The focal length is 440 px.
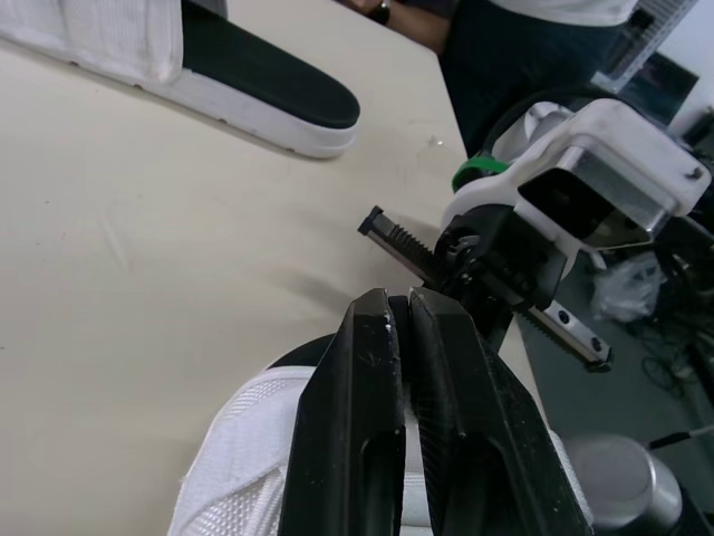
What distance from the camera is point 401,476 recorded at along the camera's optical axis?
6.0cm

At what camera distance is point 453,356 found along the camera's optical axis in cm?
6.8

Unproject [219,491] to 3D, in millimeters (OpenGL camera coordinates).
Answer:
(-31, -51, -100)

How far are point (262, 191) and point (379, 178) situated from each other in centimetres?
9.8

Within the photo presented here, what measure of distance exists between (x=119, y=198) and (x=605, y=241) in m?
0.206

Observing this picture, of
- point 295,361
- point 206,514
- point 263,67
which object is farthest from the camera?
point 263,67

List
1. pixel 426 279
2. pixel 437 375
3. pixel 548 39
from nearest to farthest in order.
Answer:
1. pixel 437 375
2. pixel 426 279
3. pixel 548 39

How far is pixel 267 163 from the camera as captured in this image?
27.1 centimetres

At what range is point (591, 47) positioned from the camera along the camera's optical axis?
86.6 cm

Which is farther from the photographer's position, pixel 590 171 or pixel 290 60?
pixel 290 60

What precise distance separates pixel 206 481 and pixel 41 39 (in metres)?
0.255

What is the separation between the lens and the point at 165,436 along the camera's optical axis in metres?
0.146

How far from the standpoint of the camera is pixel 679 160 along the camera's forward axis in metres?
0.133

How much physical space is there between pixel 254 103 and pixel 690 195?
0.224 metres

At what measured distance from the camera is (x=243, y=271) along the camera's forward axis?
20.7cm

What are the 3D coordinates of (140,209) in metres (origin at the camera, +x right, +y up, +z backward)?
(-0.101, 0.028, -0.204)

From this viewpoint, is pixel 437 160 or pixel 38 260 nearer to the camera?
pixel 38 260

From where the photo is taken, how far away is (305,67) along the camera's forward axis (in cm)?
31.5

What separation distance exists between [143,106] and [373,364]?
0.248 metres

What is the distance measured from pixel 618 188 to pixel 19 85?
27.3 cm

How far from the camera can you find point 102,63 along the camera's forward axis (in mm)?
244

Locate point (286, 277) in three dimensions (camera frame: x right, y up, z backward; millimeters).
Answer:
(-35, -4, -216)

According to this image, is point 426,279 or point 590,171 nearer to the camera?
point 590,171
